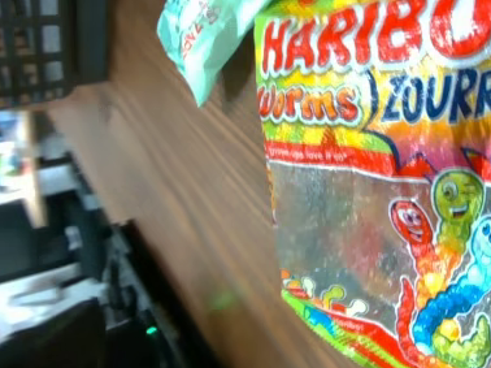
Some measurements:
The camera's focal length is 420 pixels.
you're the gripper. is the packet located at (422, 39) less than 10 centimetres from your fingertips? Answer yes or no. -> Yes.
